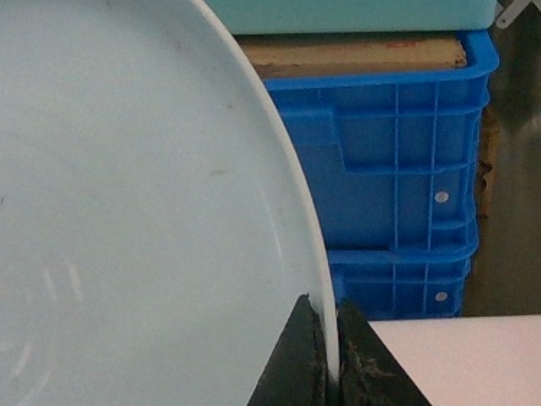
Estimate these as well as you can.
i need the depth for the surface at column 321, row 399
7.6cm.

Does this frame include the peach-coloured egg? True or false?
False.

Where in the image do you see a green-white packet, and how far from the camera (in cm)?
Not in view.

What's the additional depth of the surface at column 396, row 22 compared with the tray near column 17, row 232?
31.0cm.

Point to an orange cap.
No orange cap in this image.

